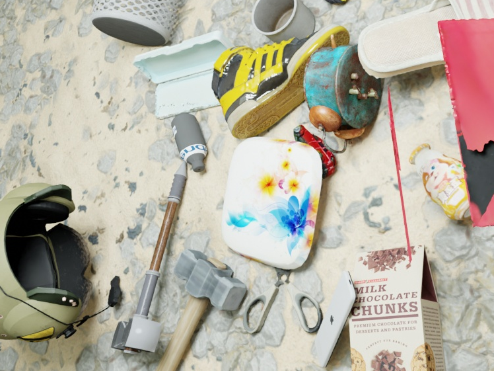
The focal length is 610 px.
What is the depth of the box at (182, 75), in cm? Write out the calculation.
Edge pixels: (142, 72), (231, 45)
Real size across the view: about 16.2 cm
Size in pixels = sqrt((231 - 142)^2 + (72 - 45)^2) = 93 px
Depth = focal length * real size / size in pixels = 610 * 16.2 / 93 = 106.3 cm
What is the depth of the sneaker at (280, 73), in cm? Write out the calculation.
Edge pixels: (215, 97), (350, 38)
Real size across the view: about 23.0 cm
Size in pixels = sqrt((350 - 215)^2 + (97 - 38)^2) = 147 px
Depth = focal length * real size / size in pixels = 610 * 23.0 / 147 = 95.4 cm
